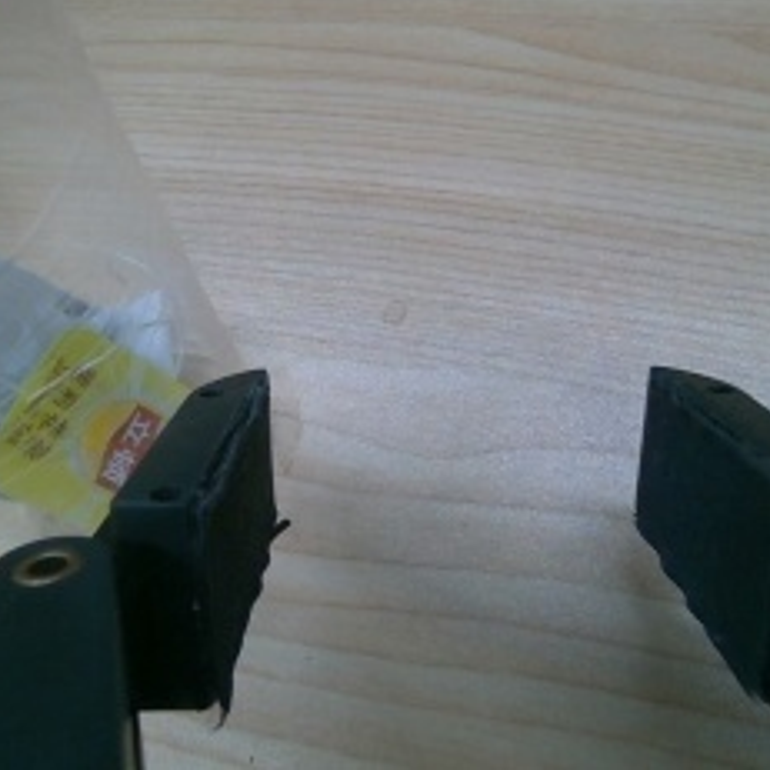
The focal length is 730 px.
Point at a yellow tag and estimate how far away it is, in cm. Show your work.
Position in the image: (95, 405)
Edge pixels: (27, 502), (129, 354)
Apparent size = sqrt((129 - 27)^2 + (502 - 354)^2) = 180 px
Physical size ≈ 2.7 cm
Depth = focal length * physical size / apparent size = 730 * 2.7 / 180 = 11.0 cm
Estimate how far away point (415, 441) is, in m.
0.130
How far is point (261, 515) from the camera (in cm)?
9.3
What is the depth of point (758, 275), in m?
0.135
